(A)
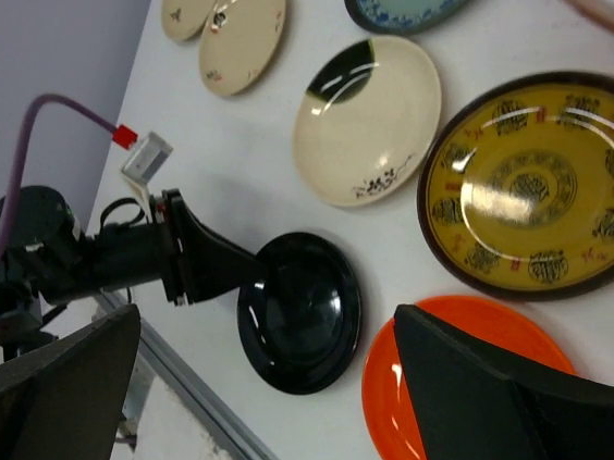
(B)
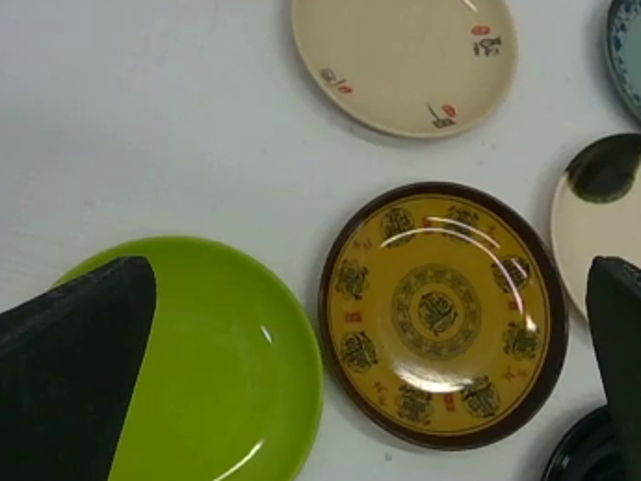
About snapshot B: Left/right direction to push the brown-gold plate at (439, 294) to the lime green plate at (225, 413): left.
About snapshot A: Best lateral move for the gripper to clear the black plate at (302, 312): left.
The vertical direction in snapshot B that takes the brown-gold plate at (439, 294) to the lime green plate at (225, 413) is down.
